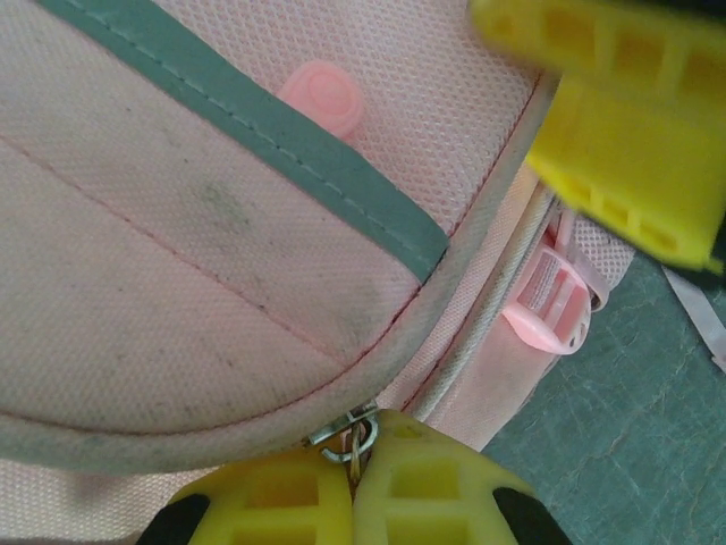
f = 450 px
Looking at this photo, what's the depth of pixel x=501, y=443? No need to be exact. 0.21m
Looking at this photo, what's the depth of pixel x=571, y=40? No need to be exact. 0.07m
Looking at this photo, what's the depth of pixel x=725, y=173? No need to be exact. 0.09m
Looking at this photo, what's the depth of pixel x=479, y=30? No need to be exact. 0.09m
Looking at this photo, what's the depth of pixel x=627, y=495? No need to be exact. 0.22m
